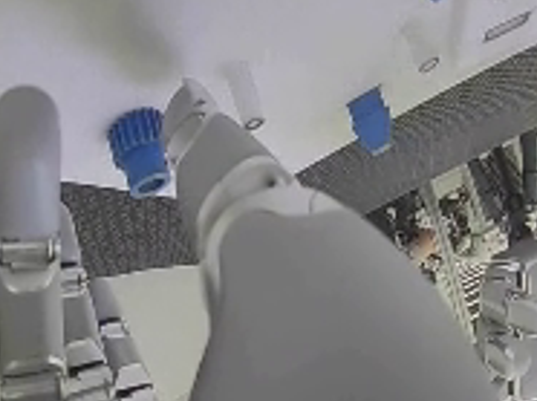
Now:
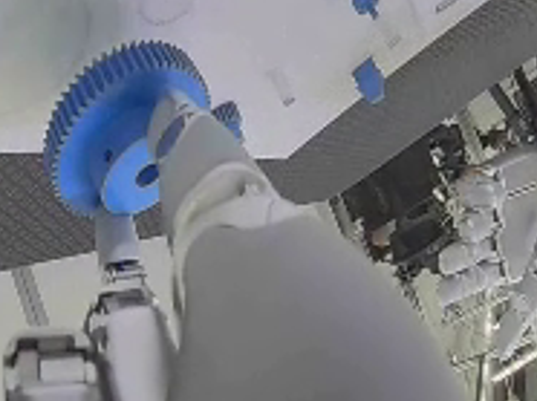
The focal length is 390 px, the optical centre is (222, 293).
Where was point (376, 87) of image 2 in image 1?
[381, 131]
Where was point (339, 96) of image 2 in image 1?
[322, 135]
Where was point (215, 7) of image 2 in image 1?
out of view
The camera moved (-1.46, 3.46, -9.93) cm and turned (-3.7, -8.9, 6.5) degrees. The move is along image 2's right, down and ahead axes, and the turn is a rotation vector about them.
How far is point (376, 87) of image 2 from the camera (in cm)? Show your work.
Match in image 1: (381, 131)
Lens distortion: too large to triangulate
Depth ≈ 26.5 cm
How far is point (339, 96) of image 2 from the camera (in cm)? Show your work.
Match in image 1: (322, 135)
Lens distortion: too large to triangulate
Depth ≈ 30.9 cm
